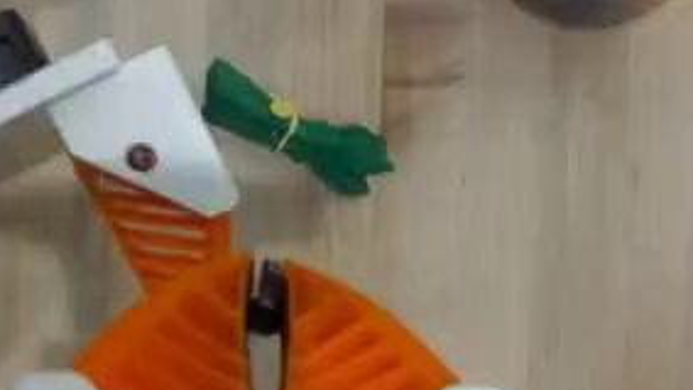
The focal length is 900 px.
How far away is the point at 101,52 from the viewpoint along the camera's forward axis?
0.248 m

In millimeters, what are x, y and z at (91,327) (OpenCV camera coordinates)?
(-129, 67, 439)

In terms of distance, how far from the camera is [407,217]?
1.587 ft

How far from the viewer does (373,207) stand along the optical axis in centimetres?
47.8

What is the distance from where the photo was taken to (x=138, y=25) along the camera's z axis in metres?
0.443

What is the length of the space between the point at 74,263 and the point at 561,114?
0.272 m

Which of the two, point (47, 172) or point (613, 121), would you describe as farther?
point (613, 121)

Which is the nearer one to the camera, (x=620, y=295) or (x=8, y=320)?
(x=8, y=320)

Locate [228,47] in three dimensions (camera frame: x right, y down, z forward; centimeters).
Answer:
(-6.0, -7.4, 45.6)

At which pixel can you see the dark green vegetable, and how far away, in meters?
(292,131), 0.443 meters

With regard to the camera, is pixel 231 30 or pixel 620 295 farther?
pixel 620 295

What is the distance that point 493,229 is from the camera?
497mm

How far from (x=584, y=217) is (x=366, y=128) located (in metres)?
0.134

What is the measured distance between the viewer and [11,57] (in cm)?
24.4

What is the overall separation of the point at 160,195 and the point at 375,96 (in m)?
0.226

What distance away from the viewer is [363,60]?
1.559ft

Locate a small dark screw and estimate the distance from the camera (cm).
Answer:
[260,293], 18.5 cm

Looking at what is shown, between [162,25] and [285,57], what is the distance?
0.064 m

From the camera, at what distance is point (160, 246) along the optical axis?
0.279 m
